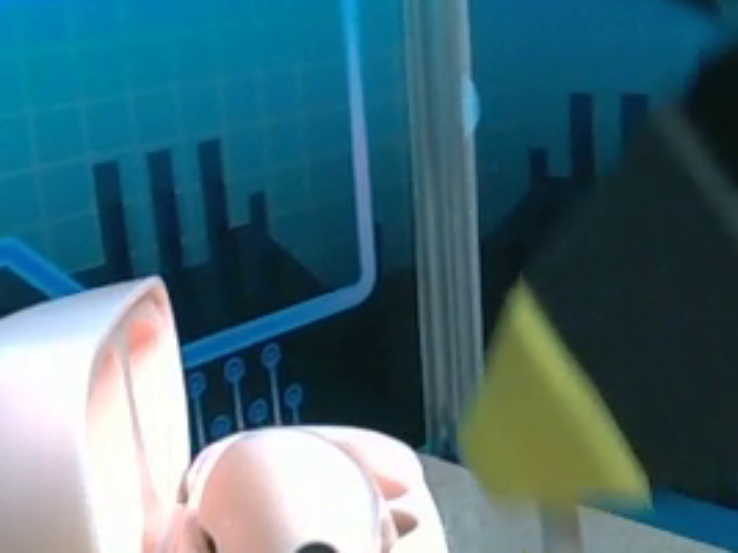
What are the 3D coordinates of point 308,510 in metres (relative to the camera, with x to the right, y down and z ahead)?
(-0.004, 0.015, 0.071)

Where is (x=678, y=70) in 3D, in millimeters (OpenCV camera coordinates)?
(216, -144, 763)

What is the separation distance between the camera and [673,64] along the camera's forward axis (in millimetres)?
765

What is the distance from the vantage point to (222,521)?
73mm

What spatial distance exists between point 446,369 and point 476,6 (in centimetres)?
30.9

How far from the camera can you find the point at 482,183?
0.900 m

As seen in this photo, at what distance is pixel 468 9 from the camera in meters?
0.865

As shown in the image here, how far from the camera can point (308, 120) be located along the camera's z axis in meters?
0.815

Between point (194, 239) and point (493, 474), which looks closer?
point (493, 474)

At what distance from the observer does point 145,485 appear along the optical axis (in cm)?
7.7

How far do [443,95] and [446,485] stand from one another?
0.314m

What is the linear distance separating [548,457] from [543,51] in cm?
70.0

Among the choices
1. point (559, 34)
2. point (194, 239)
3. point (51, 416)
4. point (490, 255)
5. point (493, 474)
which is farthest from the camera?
point (490, 255)

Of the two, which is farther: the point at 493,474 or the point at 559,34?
the point at 559,34

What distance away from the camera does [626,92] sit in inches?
31.28

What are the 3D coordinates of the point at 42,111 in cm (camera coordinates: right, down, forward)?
(-20.2, -10.2, 65.1)

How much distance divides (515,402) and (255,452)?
102 mm

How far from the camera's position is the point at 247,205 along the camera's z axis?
78.2 cm

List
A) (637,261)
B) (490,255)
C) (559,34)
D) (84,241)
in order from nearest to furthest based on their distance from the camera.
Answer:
(637,261), (84,241), (559,34), (490,255)

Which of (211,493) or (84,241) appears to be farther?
(84,241)

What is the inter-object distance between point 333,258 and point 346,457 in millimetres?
776

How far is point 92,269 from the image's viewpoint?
0.691m

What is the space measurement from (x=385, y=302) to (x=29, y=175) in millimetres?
350
